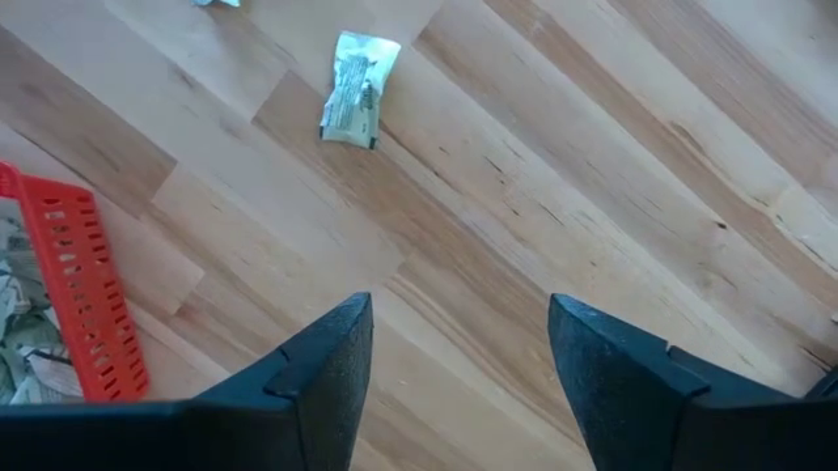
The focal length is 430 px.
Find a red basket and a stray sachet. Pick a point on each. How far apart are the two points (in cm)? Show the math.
Red basket: at (59, 211), depth ≈ 21.5 cm
Stray sachet: at (364, 52), depth ≈ 23.7 cm
Gap across the image ≈ 17.7 cm
Depth gap = 23.7 - 21.5 = 2.2 cm
Total distance = √(gap across the image² + depth gap²) = √(17.7² + 2.2²) = 17.8 cm
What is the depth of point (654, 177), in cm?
25.3
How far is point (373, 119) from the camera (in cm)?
24.0
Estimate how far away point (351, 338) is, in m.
0.08
